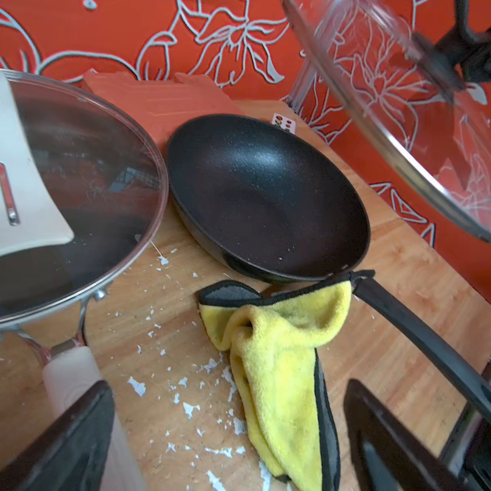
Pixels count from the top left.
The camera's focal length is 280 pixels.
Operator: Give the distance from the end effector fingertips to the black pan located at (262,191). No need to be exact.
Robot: ~17 inches
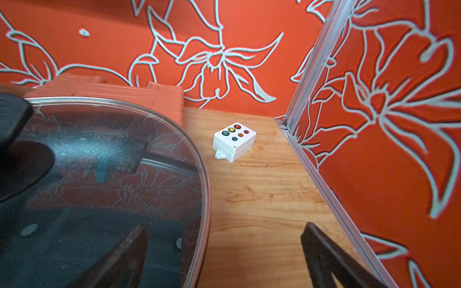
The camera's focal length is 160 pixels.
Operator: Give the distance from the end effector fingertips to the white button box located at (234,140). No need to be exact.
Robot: ~9 inches
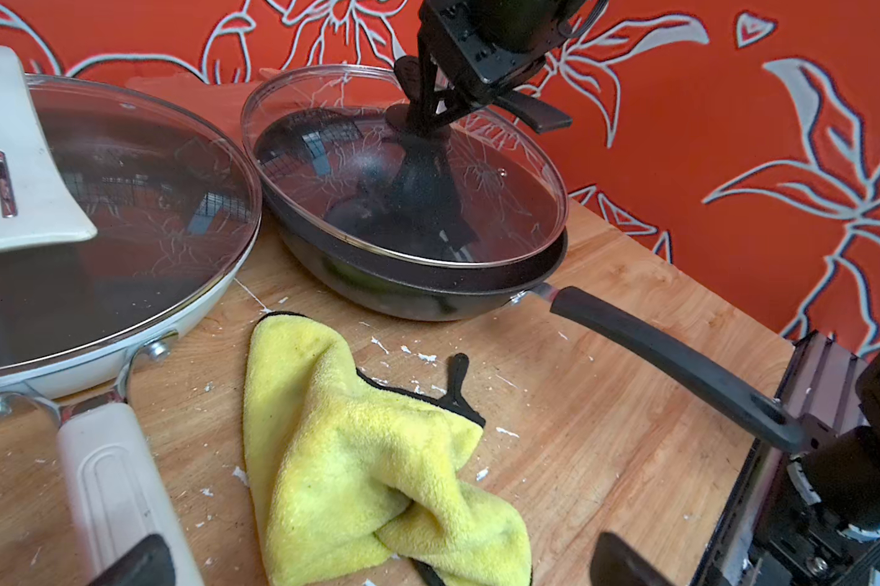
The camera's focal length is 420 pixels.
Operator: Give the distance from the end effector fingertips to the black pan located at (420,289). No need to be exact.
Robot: ~9 inches
